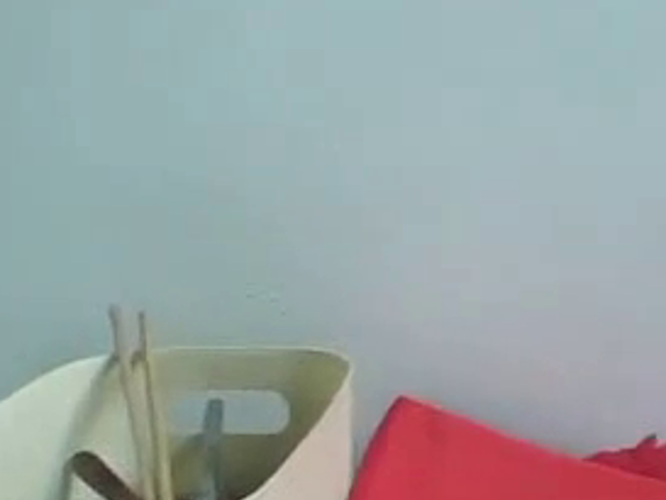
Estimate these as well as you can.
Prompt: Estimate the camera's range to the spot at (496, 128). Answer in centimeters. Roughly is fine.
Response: approx. 67 cm

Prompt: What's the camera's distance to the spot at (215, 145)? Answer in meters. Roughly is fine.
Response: approx. 0.70 m

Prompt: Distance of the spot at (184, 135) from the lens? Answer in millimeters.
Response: approx. 708 mm

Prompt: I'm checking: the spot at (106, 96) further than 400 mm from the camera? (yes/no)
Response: yes

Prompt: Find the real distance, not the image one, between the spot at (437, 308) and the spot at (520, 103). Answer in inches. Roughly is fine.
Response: approx. 5 in

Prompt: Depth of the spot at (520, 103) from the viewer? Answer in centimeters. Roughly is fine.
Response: approx. 66 cm

